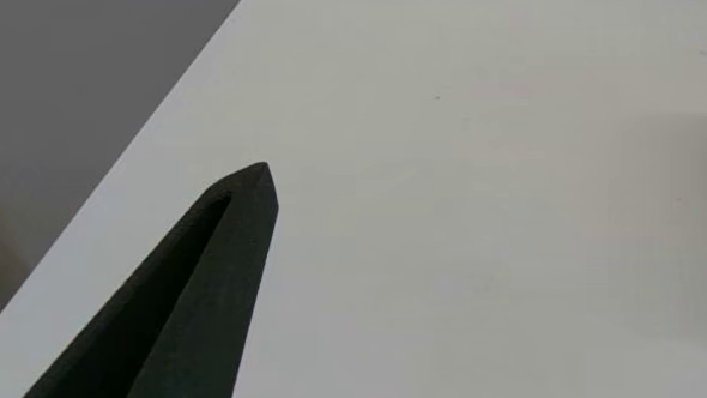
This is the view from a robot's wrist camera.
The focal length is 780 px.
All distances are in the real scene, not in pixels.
The direct distance between the spot at (344,203) and the spot at (412,248) works out to 2.1 inches.
Out of the spot at (397,124) and the spot at (4,332), closest to the camera is the spot at (4,332).
The range from the camera to the spot at (672,65) is 21.4 inches.
Measured point to point, the spot at (397,124) and the spot at (672,65) are 8.6 inches apart.
